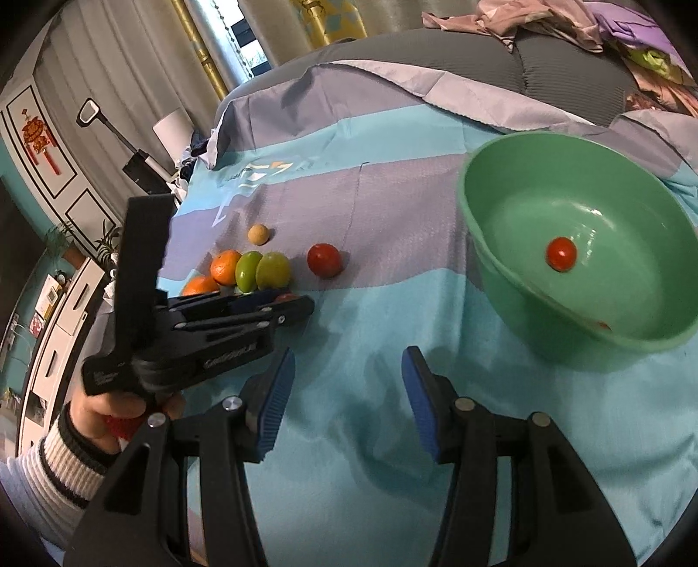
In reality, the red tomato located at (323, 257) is 3.1 centimeters wide.
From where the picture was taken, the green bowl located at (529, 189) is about 19.8 centimeters away.
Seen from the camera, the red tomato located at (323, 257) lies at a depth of 23.1 centimeters.
